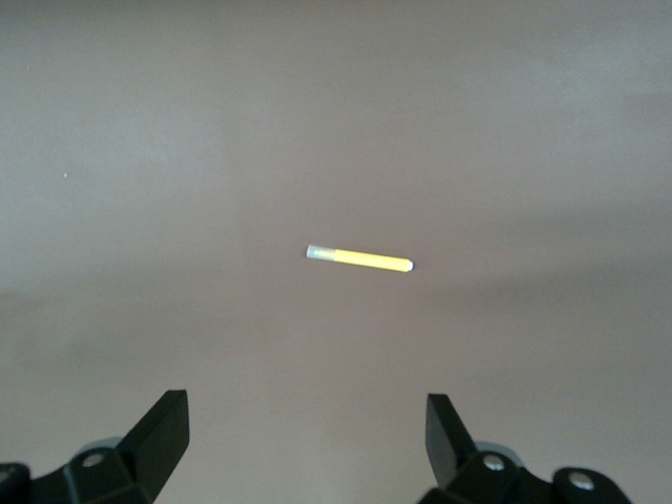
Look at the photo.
Question: What's the distance to the yellow pen at <363, 259> from the camera position?
(A) 27.1 cm
(B) 51.1 cm
(C) 7.6 cm
(D) 14.4 cm
Answer: (B)

Question: What depth does the camera see the spot at <375, 56> at?
(A) 12.4 cm
(B) 24.0 cm
(C) 46.5 cm
(D) 6.4 cm
Answer: (C)

Question: Distance from camera: which is greater, the spot at <226, 293> or the spot at <400, 49>?
(A) the spot at <400, 49>
(B) the spot at <226, 293>
Answer: (B)

Question: How far is it from the spot at <375, 56> over to the yellow pen at <363, 259>?
(A) 24.0 cm
(B) 16.5 cm
Answer: (A)

